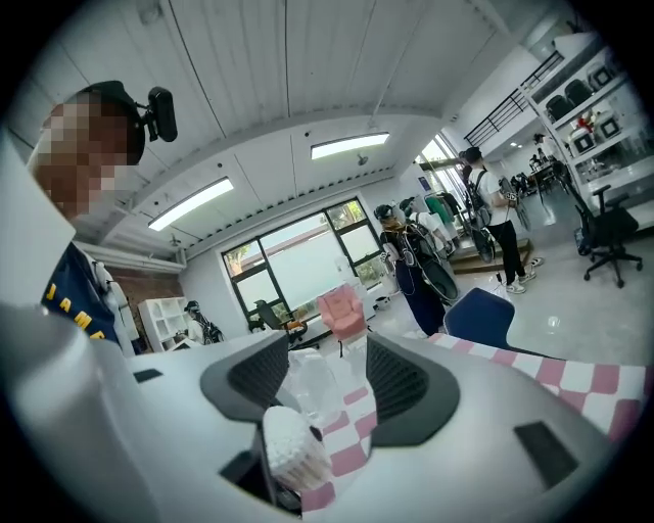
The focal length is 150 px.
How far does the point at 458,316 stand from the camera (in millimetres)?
513

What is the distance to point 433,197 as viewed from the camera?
328.1 centimetres

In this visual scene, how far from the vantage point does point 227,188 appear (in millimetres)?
1555

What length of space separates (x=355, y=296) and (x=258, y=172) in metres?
2.438

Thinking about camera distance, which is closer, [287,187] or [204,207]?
[204,207]

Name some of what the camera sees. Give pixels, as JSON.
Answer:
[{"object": "clear lid", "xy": [306, 384]}]

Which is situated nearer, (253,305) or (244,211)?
(244,211)

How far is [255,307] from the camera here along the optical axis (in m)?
3.197

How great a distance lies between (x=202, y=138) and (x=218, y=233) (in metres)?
2.254

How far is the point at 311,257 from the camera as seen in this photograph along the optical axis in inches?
137.74

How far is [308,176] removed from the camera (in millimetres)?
2693

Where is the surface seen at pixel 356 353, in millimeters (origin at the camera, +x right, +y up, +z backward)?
(415, -1374, -1962)

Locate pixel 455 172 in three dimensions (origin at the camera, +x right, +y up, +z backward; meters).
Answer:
(4.427, 2.949, -3.991)

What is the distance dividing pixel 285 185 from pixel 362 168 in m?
1.785

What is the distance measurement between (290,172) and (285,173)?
94 millimetres

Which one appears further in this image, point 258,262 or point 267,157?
point 258,262

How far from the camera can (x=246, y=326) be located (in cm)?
291.2

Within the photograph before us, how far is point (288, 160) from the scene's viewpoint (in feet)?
6.831
